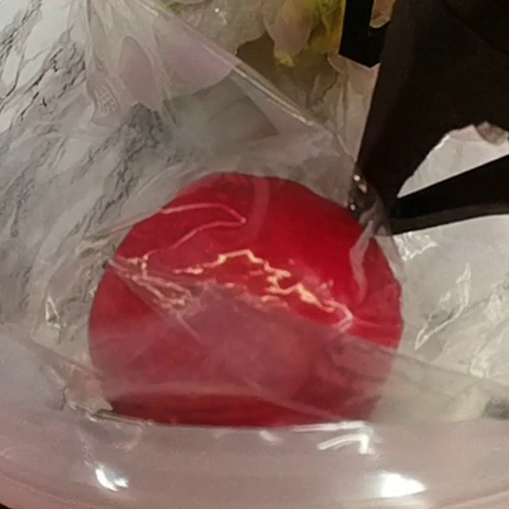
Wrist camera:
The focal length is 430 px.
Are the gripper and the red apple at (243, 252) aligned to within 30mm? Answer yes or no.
No.

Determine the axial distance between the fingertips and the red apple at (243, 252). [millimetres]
Roughly 20mm.

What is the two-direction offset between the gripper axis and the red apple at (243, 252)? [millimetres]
Left by 13mm and up by 40mm.

